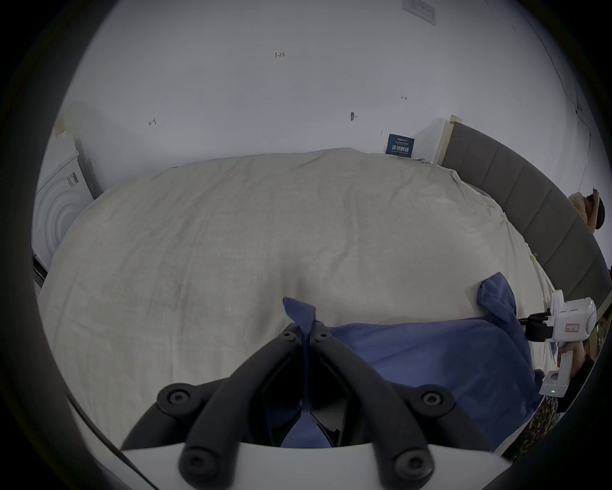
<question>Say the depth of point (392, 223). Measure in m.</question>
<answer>roughly 0.382 m</answer>
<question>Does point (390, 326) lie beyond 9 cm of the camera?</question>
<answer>yes</answer>
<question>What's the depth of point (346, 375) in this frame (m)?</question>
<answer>roughly 0.058 m</answer>
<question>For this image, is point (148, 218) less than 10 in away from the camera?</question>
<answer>no</answer>
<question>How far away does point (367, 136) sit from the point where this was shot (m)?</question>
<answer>roughly 0.770 m</answer>
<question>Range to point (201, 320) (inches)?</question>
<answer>roughly 8.5 in</answer>
